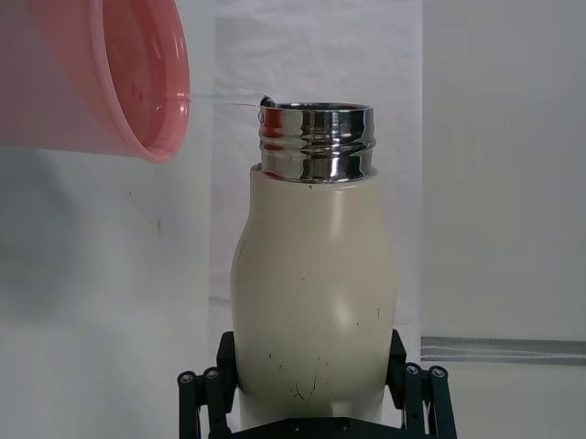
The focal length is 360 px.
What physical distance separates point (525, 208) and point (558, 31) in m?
0.357

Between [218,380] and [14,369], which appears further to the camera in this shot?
[14,369]

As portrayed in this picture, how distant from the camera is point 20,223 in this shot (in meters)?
0.170

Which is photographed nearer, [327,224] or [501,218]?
[327,224]

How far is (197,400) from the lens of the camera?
141 millimetres

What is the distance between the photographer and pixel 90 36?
9.2cm

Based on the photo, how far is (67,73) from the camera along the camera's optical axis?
97 mm

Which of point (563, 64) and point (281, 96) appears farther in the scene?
point (563, 64)

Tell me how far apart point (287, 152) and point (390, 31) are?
20.77 inches

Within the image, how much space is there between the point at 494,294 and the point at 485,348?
0.381 ft

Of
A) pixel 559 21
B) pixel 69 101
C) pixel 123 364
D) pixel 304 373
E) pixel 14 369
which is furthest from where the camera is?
pixel 559 21

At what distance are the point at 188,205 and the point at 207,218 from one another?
76mm

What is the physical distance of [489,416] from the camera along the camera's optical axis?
75.7cm

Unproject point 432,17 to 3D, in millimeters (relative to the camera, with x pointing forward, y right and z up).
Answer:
(760, 290, 442)

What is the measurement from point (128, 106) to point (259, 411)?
0.134 metres

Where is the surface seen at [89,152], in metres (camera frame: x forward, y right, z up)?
(0.125, -0.072, 0.026)

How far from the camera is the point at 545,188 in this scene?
745 mm

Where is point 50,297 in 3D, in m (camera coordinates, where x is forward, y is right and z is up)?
(0.190, -0.131, -0.039)

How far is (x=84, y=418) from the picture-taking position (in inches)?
8.60

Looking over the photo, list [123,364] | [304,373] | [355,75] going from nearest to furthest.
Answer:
[304,373] < [123,364] < [355,75]

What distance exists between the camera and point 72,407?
207 mm

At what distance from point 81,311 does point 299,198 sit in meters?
0.174

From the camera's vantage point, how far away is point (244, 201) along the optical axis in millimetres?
548
